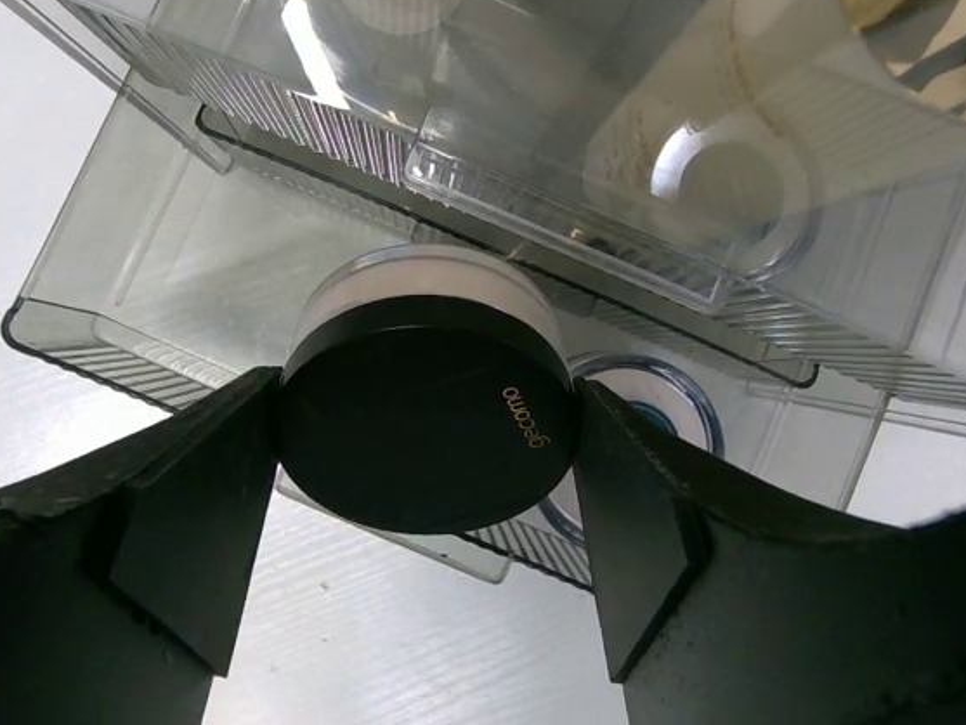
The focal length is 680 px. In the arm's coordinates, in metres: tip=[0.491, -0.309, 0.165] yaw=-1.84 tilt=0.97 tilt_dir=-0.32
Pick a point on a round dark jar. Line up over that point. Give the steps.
Round dark jar: at (425, 403)
Spot straight below the gripper: (423, 391)
Error right in the image ≈ 0.000 m
Error up in the image ≈ -0.002 m
Image right, in the arm's axes = (cos(yaw), sin(yaw)) = (cos(-1.84), sin(-1.84)) = (-0.266, -0.964)
Image up, in the arm's axes = (-sin(yaw), cos(yaw)) = (0.964, -0.266)
Move = error right × image right + error up × image up = 0.000 × (-0.266, -0.964) + (-0.002) × (0.964, -0.266) = (-0.002, 0.001) m
Goal = tip + move = (0.491, -0.309) + (-0.002, 0.001) = (0.489, -0.308) m
Length of the move = √((-0.002)² + 0.001²) = 0.002 m
Lined up before moving (within 0.02 m)? 0.002 < 0.02, so yes
